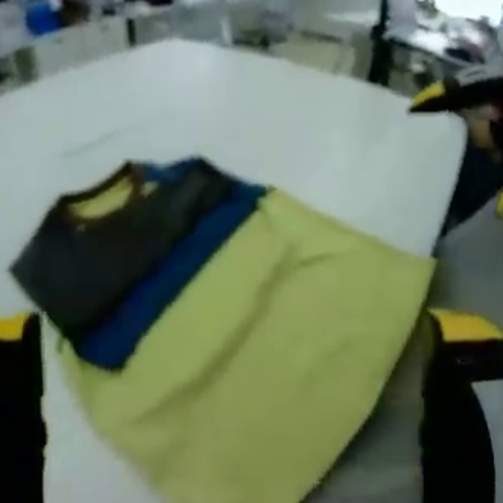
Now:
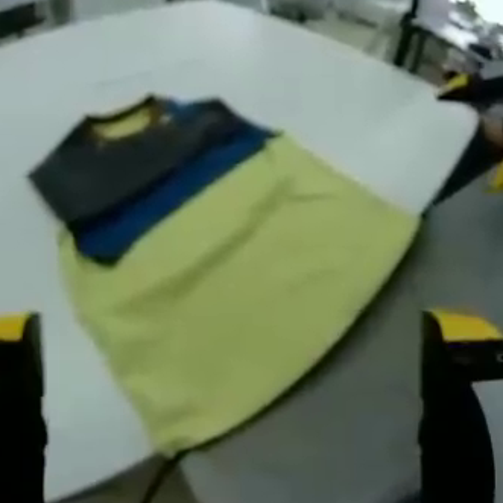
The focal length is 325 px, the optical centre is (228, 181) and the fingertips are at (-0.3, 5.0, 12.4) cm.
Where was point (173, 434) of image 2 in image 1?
out of view
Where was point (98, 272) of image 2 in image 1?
[106, 380]
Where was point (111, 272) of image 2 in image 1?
[120, 379]
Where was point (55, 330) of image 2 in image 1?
[75, 450]
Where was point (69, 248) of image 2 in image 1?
[69, 355]
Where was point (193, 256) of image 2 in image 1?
[204, 352]
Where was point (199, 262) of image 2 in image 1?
[211, 358]
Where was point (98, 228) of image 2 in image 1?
[96, 329]
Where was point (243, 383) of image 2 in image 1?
[284, 474]
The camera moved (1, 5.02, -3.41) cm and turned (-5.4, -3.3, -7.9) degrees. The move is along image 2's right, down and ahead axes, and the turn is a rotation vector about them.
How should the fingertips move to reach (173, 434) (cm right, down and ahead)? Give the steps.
In image 1: out of view, so can't triangulate
Depth by eye ≈ 18.3 cm
Right of the camera ≈ -4.1 cm
Down from the camera ≈ 18.7 cm
From the fingertips = (right, down, depth) − fingertips = (-4.1, 18.7, 18.3) − (-0.3, 5.0, 12.4) = (-3.8, 13.7, 5.9) cm
Would closing now pinch that exact spot? no
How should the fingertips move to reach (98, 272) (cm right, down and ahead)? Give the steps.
In image 1: (106, 380)
Lens distortion: too large to triangulate
Depth by eye ≈ 28.9 cm
Right of the camera ≈ -12.7 cm
Down from the camera ≈ 8.9 cm
From the fingertips = (right, down, depth) − fingertips = (-12.7, 8.9, 28.9) − (-0.3, 5.0, 12.4) = (-12.4, 3.9, 16.5) cm
Would closing now pinch that exact spot? no
